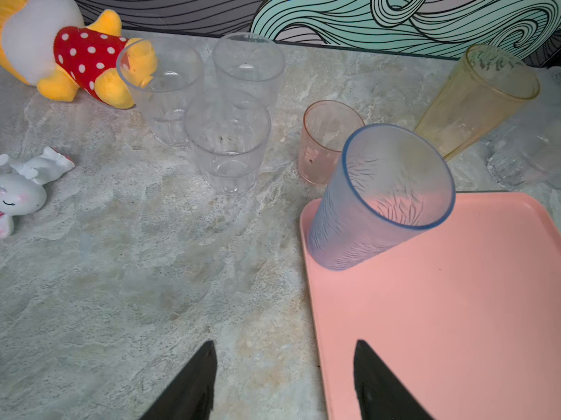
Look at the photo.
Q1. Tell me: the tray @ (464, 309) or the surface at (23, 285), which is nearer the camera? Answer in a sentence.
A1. The surface at (23, 285) is nearer.

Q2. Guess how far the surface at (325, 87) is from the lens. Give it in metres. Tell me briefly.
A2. 0.417 meters from the camera.

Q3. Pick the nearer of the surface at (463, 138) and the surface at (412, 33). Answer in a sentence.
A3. That would be the surface at (463, 138).

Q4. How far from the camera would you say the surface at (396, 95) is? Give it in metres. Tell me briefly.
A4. Roughly 0.436 meters from the viewpoint.

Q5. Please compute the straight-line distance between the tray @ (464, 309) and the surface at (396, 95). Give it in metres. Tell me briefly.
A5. Around 0.349 meters.

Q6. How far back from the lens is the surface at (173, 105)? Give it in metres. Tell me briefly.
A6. Depth: 0.254 meters.

